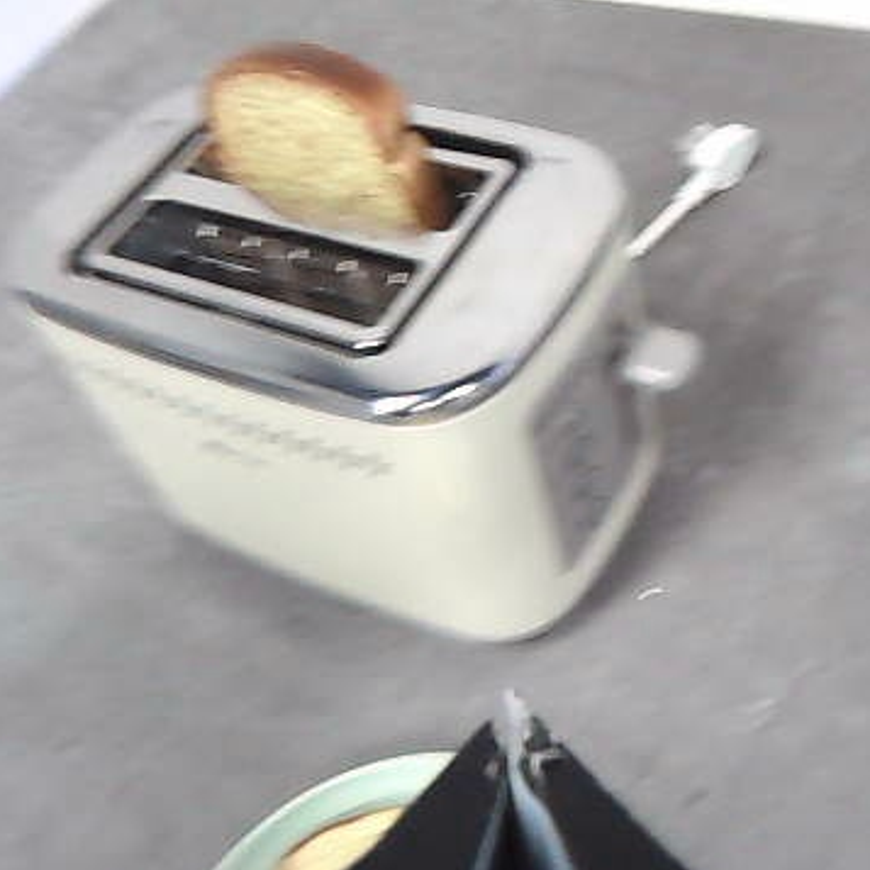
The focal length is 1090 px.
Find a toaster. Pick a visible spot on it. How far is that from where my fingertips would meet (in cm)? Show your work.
Where the fingertips would meet: pixel (513, 749), depth ≈ 13.4 cm
Toaster: pixel (410, 420), depth ≈ 38.1 cm
Forward = object depth - fingertip depth = 38.1 - 13.4 = 24.7 cm
Right of the fingertips ≈ -3.6 cm
Down from the fingertips ≈ -6.7 cm
Total distance = √(forward² + right² + down²) = √(24.7² + (-3.6)² + (-6.7)²) = 25.8 cm
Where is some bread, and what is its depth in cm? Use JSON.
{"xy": [308, 125], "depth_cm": 44.5}
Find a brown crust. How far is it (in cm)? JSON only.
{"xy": [335, 71], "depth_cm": 42.9}
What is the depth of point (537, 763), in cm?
11.6
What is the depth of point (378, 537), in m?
0.456
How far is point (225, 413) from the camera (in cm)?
43.4
